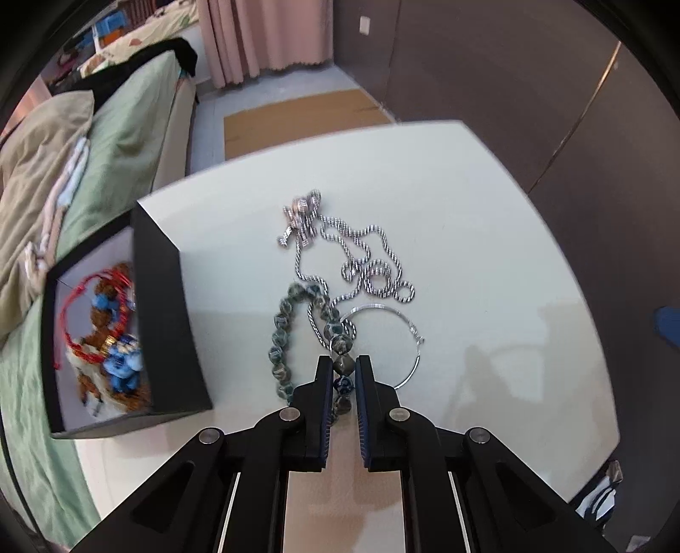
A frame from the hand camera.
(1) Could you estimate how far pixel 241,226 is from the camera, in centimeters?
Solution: 17.0 cm from the camera.
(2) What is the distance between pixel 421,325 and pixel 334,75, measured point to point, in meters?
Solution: That's roughly 1.535 m.
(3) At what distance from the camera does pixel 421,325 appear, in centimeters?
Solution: The depth is 14.8 cm.
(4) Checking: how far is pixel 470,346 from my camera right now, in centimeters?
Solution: Approximately 14.3 cm.
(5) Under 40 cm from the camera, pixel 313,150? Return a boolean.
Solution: true
